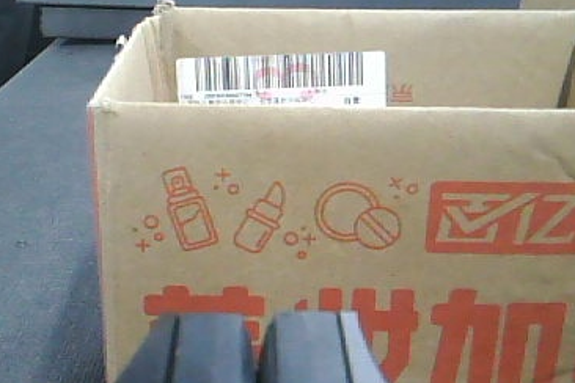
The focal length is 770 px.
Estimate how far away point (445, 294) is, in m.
0.24
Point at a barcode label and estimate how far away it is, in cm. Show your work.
Location: (329, 79)
Edge pixels: (178, 78), (385, 78)
Apparent size = 385 - 178 = 207 px
True size ~ 9.8 cm
Depth = focal length * true size / apparent size = 770 * 9.8 / 207 = 36.5 cm
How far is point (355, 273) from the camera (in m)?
0.24
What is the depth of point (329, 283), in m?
0.24
